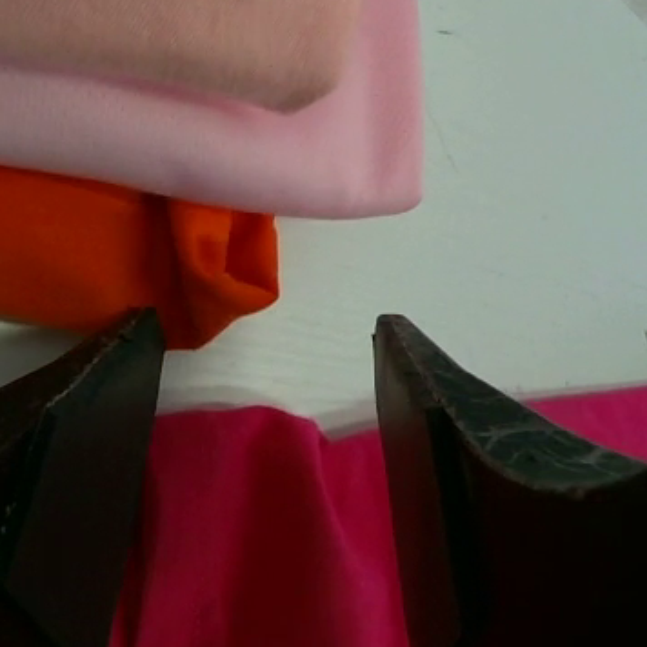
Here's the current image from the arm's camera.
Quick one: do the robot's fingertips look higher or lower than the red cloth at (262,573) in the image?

higher

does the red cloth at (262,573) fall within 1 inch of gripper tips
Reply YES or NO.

NO

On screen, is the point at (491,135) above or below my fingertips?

above

